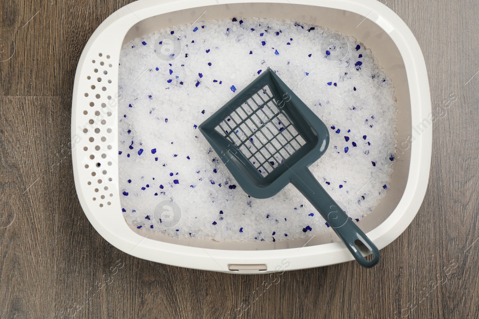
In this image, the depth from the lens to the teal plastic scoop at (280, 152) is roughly 67cm.
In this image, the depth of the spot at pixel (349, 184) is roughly 66cm.
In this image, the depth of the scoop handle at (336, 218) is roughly 59cm.
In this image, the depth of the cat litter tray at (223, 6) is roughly 63cm.
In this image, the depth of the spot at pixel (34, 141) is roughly 70cm.
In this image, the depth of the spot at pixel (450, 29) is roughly 70cm.
